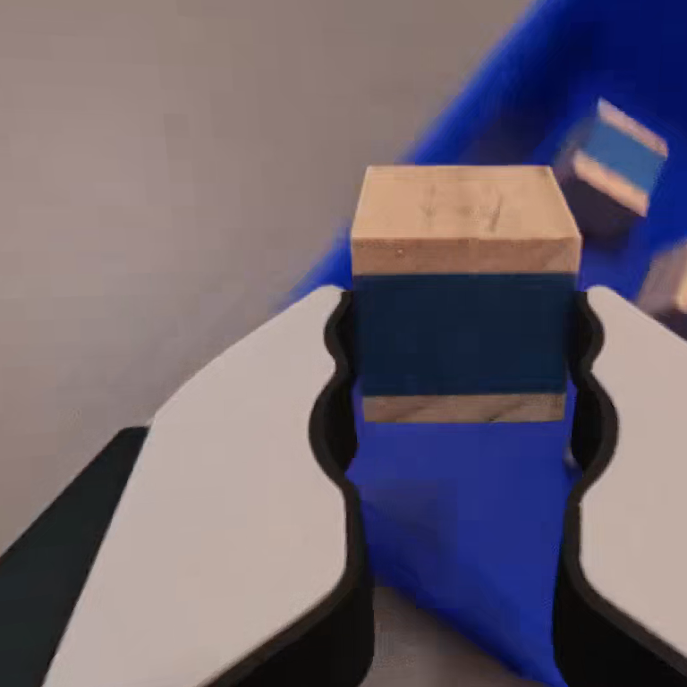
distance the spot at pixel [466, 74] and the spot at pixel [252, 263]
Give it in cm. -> 14.4 cm.
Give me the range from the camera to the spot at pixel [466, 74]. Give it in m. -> 0.348 m.
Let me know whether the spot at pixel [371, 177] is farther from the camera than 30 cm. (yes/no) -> No.
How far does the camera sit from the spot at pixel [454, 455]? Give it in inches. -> 12.2 in.
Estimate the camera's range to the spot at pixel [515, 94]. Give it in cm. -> 34.7 cm.
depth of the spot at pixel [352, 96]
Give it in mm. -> 335 mm.
